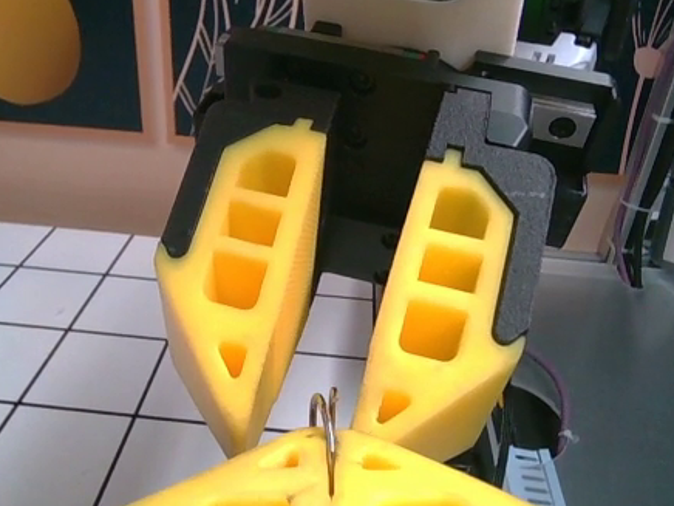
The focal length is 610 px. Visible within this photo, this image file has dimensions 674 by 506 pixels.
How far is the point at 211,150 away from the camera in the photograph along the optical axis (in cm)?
12.6

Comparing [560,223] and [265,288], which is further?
[560,223]

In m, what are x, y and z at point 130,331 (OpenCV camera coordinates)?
(-0.202, 0.077, 0.592)

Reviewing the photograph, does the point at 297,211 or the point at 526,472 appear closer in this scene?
the point at 297,211

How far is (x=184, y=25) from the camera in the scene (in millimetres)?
691

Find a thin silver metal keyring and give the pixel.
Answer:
(328, 420)

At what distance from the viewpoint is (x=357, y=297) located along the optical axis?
0.67 meters

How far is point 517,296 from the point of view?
112mm

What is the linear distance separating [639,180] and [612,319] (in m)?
0.17

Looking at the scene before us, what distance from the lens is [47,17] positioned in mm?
695

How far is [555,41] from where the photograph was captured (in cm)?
24.6

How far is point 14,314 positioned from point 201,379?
57.8 cm

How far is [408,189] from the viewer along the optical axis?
15.7 cm

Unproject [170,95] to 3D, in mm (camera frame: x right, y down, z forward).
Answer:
(-203, -192, 733)

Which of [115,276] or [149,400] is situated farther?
[115,276]

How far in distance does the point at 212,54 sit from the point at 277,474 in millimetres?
697

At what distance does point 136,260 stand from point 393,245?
0.59 m

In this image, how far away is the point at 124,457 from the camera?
0.47 m
